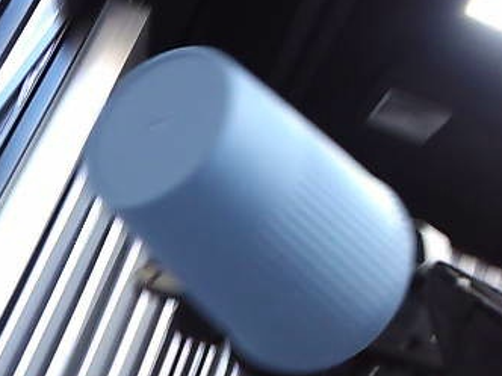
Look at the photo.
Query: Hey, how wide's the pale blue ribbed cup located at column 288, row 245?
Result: 6.3cm
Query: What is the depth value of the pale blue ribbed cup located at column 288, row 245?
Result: 19.5cm
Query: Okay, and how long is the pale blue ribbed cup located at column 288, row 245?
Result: 11.3cm
